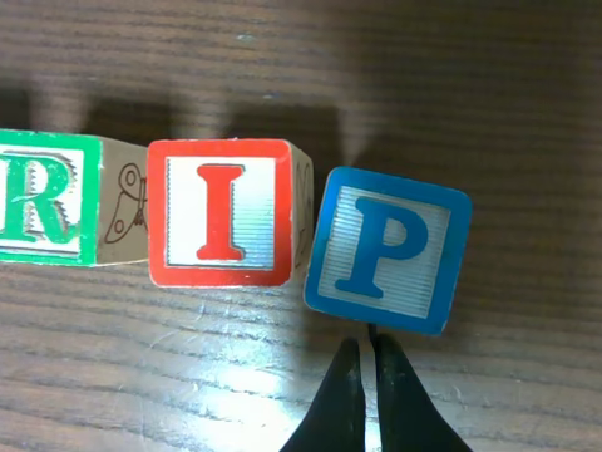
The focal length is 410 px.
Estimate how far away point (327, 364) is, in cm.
11.3
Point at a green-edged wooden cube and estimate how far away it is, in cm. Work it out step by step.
Pixel: (53, 183)
Endpoints: (51, 264), (60, 134)
Apparent size = √((60 − 51)² + (264 − 134)²) = 130 px
True size ≈ 2.7 cm
Distance from the camera = focal length × true size ÷ apparent size = 410 × 2.7 ÷ 130 = 8.5 cm
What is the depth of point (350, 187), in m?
0.087
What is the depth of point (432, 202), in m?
0.087
